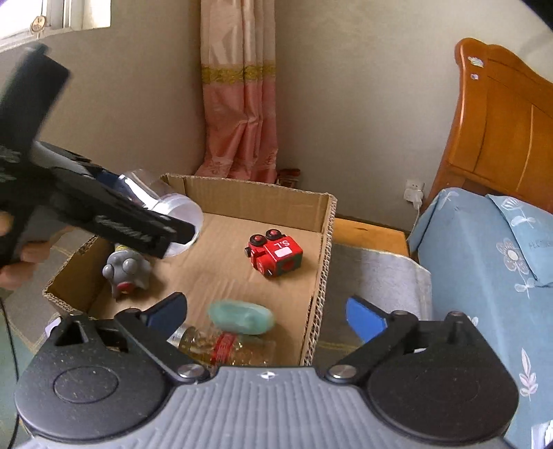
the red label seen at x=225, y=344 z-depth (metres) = 0.183
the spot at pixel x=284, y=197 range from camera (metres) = 0.339
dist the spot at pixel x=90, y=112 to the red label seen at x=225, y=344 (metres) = 0.523
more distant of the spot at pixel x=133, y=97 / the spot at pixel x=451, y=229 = spot at pixel x=451, y=229
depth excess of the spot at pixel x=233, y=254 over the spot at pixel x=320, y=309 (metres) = 0.135
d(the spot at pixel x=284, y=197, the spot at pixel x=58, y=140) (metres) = 0.438
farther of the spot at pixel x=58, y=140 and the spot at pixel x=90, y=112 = spot at pixel x=90, y=112
